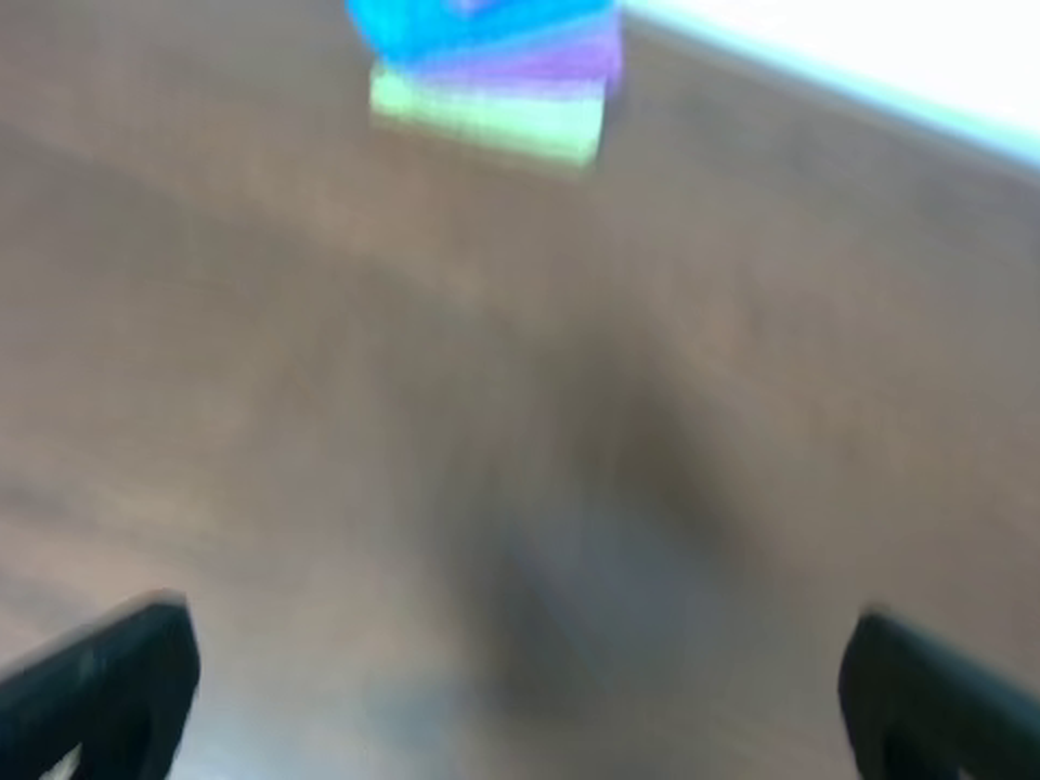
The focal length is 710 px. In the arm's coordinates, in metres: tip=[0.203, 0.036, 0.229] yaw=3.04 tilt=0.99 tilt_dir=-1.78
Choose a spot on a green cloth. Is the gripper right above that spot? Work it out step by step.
Green cloth: at (531, 126)
Going straight down, the gripper lands at: (419, 748)
Gap right in the image ≈ 0.045 m
Gap up in the image ≈ 0.371 m
Image right, in the arm's axes = (cos(yaw), sin(yaw)) = (cos(3.04), sin(3.04)) = (-0.995, 0.101)
Image up, in the arm's axes = (-sin(yaw), cos(yaw)) = (-0.101, -0.995)
Move = gap right × image right + gap up × image up = 0.045 × (-0.995, 0.101) + 0.371 × (-0.101, -0.995) = (-0.082, -0.365) m
Target = tip + move = (0.203, 0.036) + (-0.082, -0.365) = (0.121, -0.329) m
Length of the move = √((-0.082)² + (-0.365)²) = 0.374 m
Lined up (within 0.02 m)? 0.374 ≥ 0.02, so no
